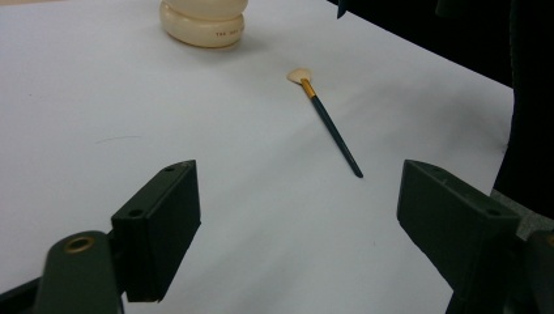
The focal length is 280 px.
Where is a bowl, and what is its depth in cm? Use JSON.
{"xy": [203, 25], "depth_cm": 31.1}
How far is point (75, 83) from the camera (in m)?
0.25
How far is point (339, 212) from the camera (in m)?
0.21
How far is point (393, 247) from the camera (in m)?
0.20
